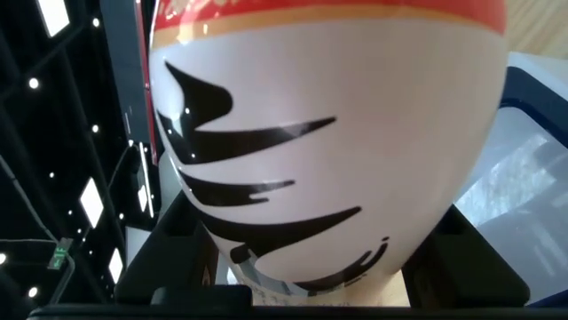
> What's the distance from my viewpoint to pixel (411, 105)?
I'd say 5.3 centimeters.
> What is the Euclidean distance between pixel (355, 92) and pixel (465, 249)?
Looks like 5.5 centimeters.
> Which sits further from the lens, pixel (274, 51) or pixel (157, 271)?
Pixel (157, 271) is further away.
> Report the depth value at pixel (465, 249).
Roughly 7.5 centimeters.
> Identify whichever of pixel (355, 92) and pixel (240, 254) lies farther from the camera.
Pixel (240, 254), by depth.
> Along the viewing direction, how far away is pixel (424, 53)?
Somewhere near 5.0 centimeters.
